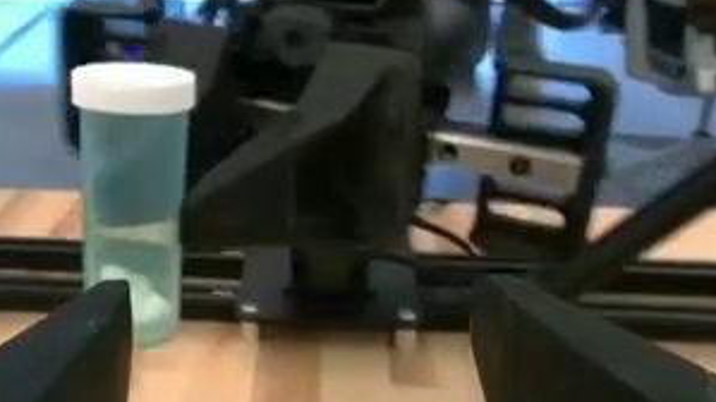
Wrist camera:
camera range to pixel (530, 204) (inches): 9.6
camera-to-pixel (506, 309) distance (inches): 3.8
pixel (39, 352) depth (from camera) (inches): 3.0
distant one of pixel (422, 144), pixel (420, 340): pixel (420, 340)
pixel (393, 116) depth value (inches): 8.4
